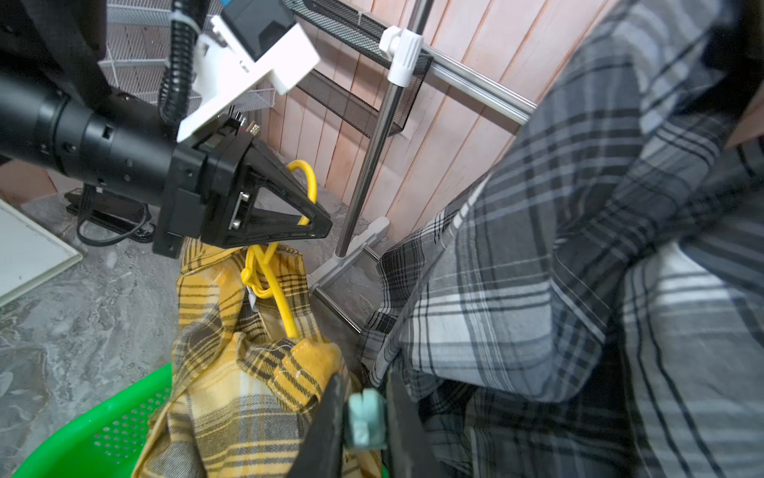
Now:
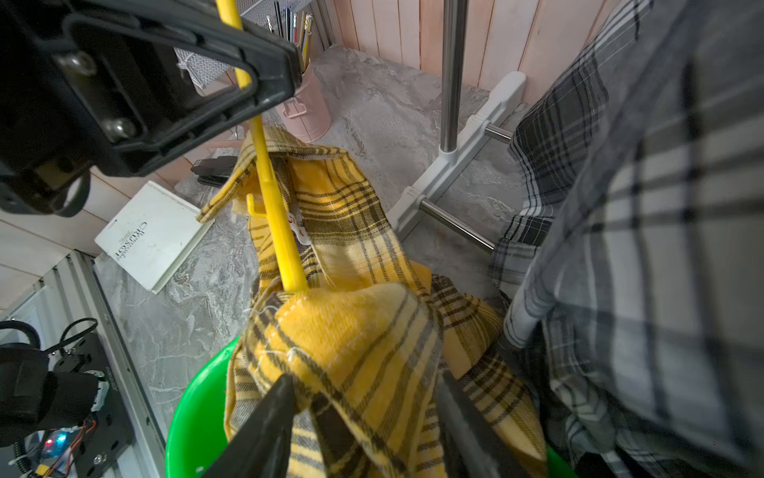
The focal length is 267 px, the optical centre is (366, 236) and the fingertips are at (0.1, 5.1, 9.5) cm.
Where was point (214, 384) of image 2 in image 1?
[80, 443]
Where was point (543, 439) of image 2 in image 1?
[384, 466]
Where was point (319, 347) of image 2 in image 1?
[314, 370]
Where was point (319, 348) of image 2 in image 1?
[315, 371]
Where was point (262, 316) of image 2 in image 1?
[275, 352]
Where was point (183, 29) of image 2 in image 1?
[283, 189]
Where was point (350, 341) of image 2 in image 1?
[327, 369]
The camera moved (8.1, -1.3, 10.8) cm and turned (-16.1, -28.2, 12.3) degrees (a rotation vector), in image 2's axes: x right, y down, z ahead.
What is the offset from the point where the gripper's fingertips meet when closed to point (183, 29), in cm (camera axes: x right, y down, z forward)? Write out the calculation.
Match in image 1: (283, 189)
Lens distortion: small
Without the rotation = (283, 189) rotated by (16.1, 28.2, -12.3) degrees = (399, 114)
Parallax in x = 399 - 183 = 216 px
Pixels from centre = 399 - 366 = 33 px
Depth = (focal length · move right - pixels from centre · move ahead) / parallax = (267 · 8.1 - 33 · 10.8) / 216 = (2162.7 - 356.4) / 216 = 1806.3 / 216 = 8.4 cm
Right of the camera ≈ -5.7 cm
Down from the camera ≈ -6.1 cm
Offset = (right, down, depth) - fingertips = (-5.7, -6.1, 8.4) - (0.1, 5.1, 9.5) = (-5.8, -11.2, -1.1) cm
Is that point where the fingertips would close? no
